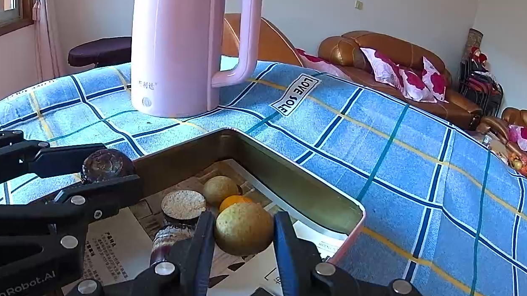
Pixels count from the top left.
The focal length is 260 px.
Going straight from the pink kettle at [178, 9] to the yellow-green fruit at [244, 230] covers 287 millimeters.
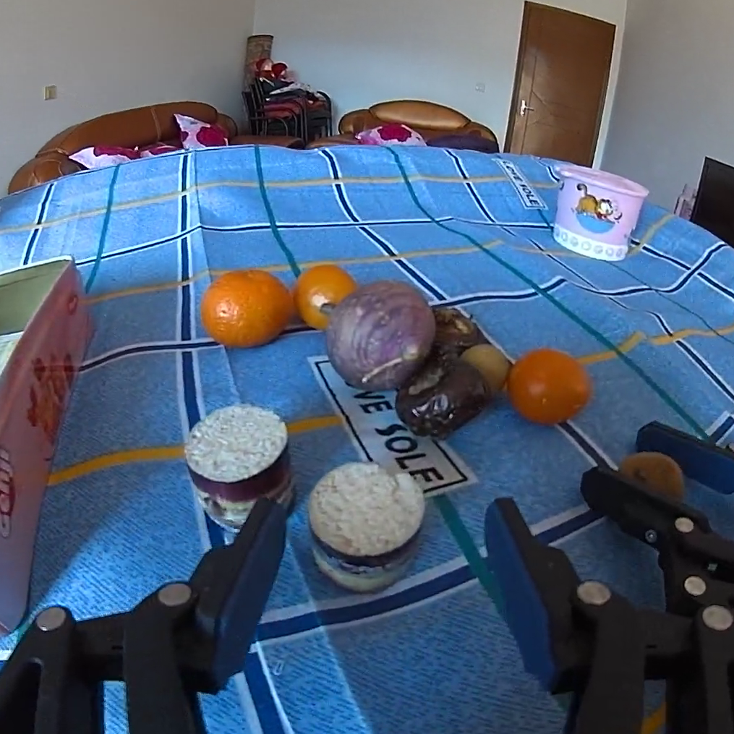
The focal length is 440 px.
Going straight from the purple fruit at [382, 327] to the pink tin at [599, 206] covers 329 millimeters.
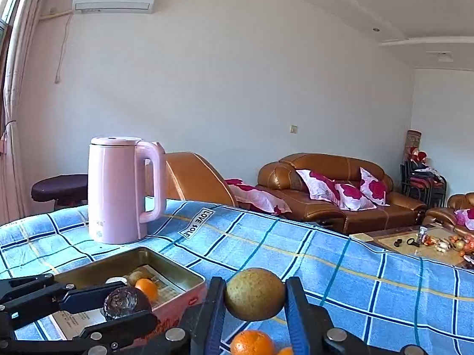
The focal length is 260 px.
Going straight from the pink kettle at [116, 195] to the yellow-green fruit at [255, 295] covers 466 millimeters.
